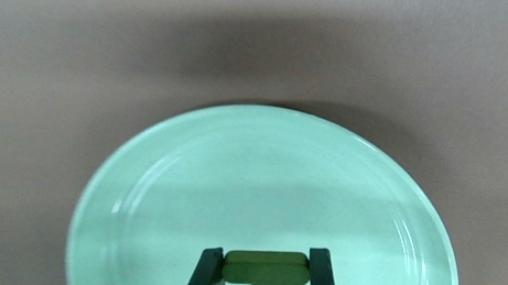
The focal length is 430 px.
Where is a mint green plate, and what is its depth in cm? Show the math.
Location: (233, 177)
Opposite edges: (74, 214), (435, 212)
Size in pixels = √((435 - 74)² + (214 - 212)²) = 361 px
True size ≈ 17.5 cm
Distance from the camera = focal length × true size / size in pixels = 430 × 17.5 / 361 = 20.8 cm
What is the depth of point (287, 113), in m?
0.189
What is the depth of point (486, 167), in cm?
21.1
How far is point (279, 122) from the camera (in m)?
0.203
